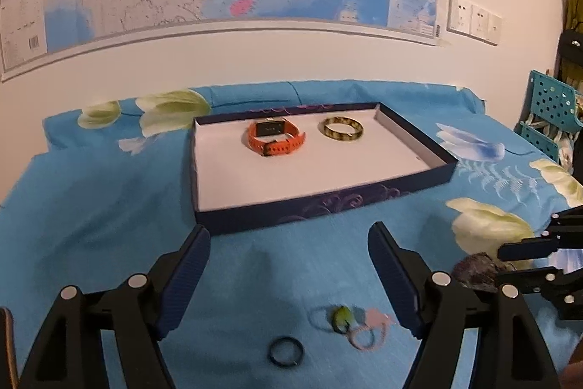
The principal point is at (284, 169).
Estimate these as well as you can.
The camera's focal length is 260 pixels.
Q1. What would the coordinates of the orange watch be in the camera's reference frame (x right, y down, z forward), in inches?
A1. [-0.8, -1.6, 13.8]

